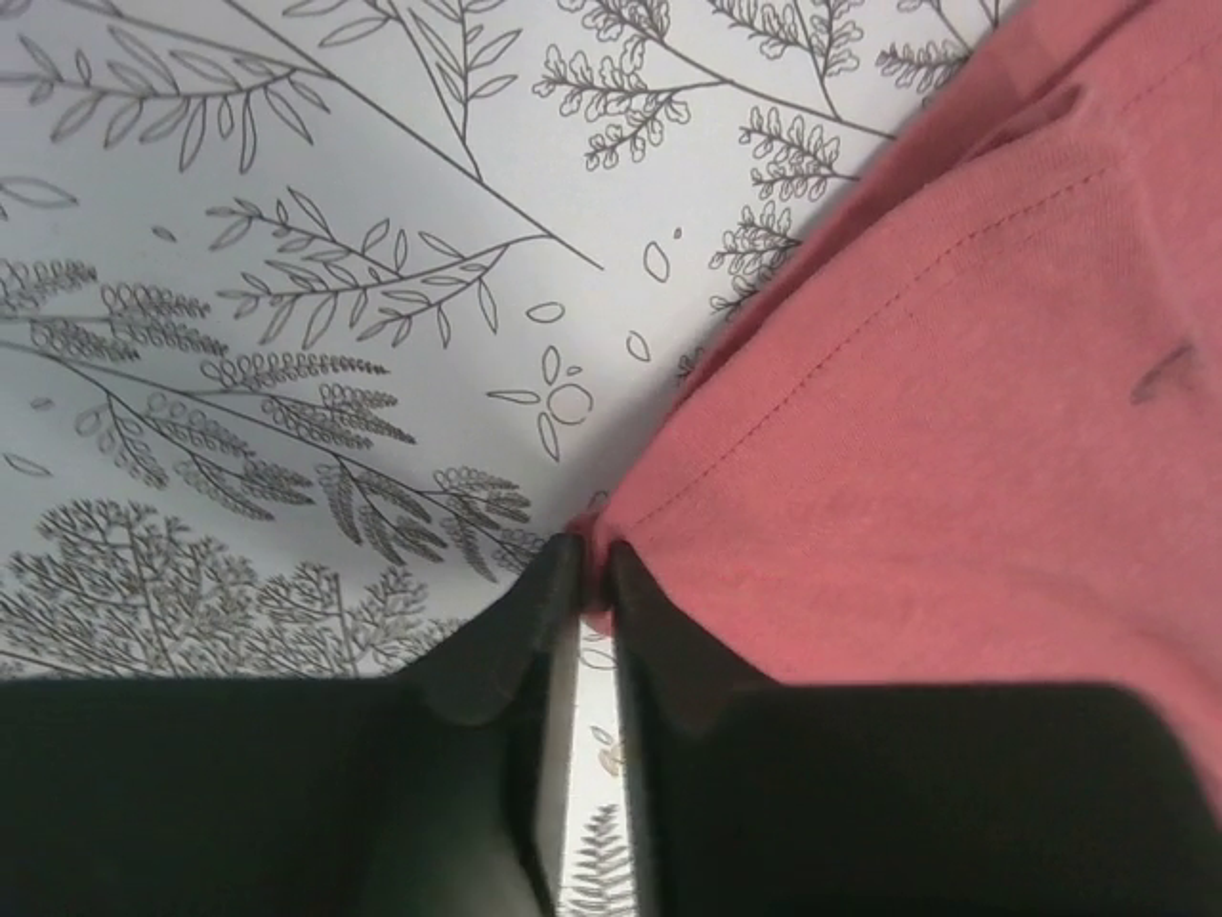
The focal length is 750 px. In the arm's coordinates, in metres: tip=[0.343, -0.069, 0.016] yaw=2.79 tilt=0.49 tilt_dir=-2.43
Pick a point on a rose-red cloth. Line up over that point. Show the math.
Rose-red cloth: pixel (940, 469)
Where the gripper would land: (589, 556)
Gap right in the picture ≈ 0.073 m
Gap up in the picture ≈ 0.013 m
Picture right, in the arm's axes = (cos(yaw), sin(yaw)) = (cos(2.79), sin(2.79)) = (-0.939, 0.344)
Picture up, in the arm's axes = (-sin(yaw), cos(yaw)) = (-0.344, -0.939)
Move = gap right * picture right + gap up * picture up = 0.073 * (-0.939, 0.344) + 0.013 * (-0.344, -0.939) = (-0.073, 0.013) m
Goal = tip + move = (0.343, -0.069) + (-0.073, 0.013) = (0.270, -0.056) m
Length of the move = sqrt((-0.073)^2 + 0.013^2) = 0.074 m
Already lined up (within 0.02 m)? 0.074 >= 0.02, so no
